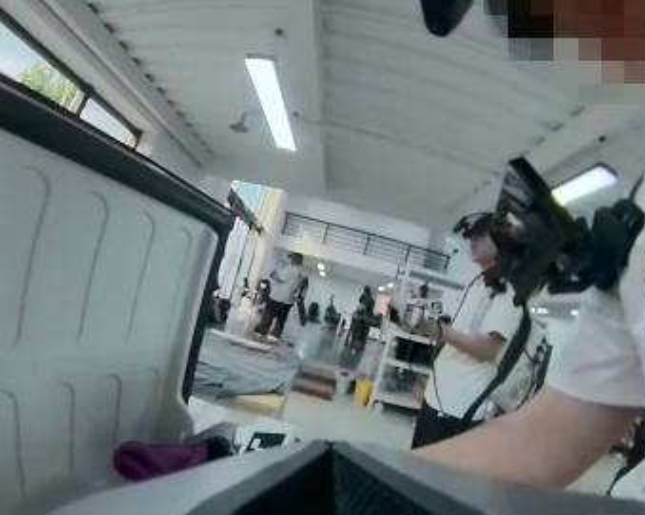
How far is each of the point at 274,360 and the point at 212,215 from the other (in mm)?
1079

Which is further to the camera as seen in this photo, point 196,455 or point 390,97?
point 390,97

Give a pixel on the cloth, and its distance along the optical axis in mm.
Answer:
(160, 455), 233 mm

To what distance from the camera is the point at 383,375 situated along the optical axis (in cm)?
289.8

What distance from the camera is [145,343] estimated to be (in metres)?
0.280

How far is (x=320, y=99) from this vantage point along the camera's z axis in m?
2.195

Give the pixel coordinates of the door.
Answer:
[14, 343]

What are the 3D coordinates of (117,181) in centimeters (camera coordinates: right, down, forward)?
(-18.0, -7.3, 22.4)

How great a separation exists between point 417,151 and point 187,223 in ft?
8.894

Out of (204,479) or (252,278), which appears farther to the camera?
(252,278)

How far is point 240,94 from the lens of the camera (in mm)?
2487

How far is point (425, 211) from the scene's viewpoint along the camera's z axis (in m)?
3.563

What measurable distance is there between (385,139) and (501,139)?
3.311ft

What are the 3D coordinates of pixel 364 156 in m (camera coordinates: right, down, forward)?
(0.436, -1.071, 2.998)

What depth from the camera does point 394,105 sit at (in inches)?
86.26

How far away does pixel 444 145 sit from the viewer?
2.482 meters

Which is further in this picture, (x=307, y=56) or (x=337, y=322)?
(x=337, y=322)

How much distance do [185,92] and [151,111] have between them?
0.434m

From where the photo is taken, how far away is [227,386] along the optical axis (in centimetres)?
84.2
